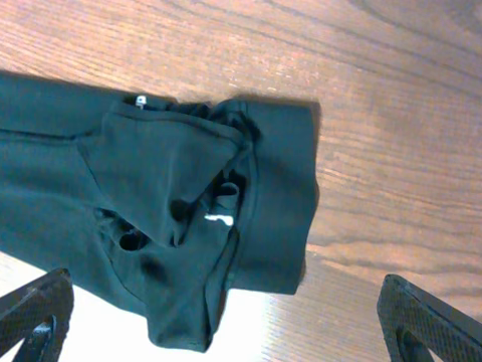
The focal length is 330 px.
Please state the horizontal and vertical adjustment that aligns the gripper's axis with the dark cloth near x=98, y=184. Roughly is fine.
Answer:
left by 0.13 m; down by 0.07 m
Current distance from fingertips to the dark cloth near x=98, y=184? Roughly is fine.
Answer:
0.26 m
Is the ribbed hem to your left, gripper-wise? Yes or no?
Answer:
no
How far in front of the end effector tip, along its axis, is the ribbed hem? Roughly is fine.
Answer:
0.21 m
